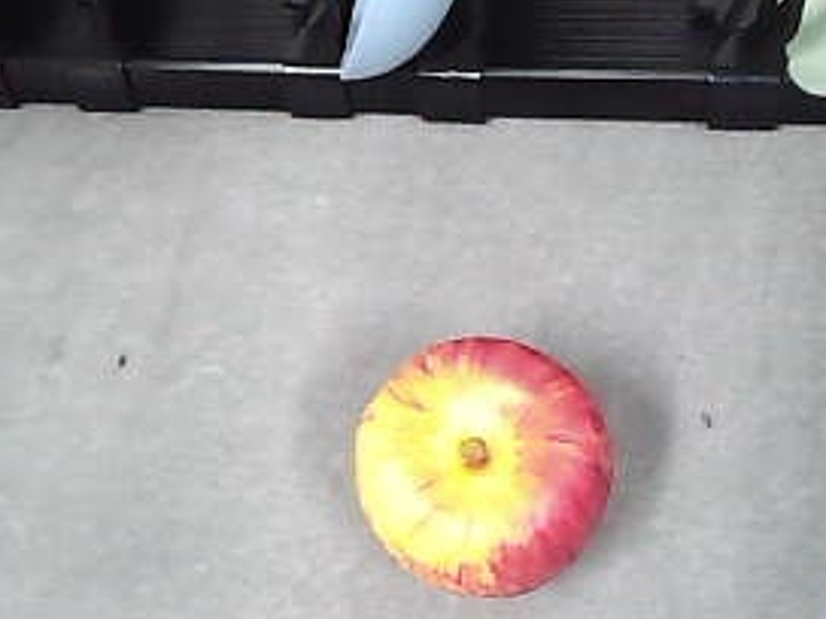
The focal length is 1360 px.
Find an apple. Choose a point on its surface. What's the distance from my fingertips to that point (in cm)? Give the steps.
Where the fingertips would meet: at (387, 614), depth ≈ 13.4 cm
Apple: at (481, 459), depth ≈ 36.7 cm
Forward = object depth - fingertip depth = 36.7 - 13.4 = 23.3 cm
Right of the fingertips ≈ 2.5 cm
Down from the fingertips ≈ 0.3 cm
Total distance = √(forward² + right² + down²) = √(23.3² + 2.5² + 0.3²) = 23.4 cm
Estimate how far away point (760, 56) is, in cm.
46.0
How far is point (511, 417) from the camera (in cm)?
36.7
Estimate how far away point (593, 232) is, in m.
0.46
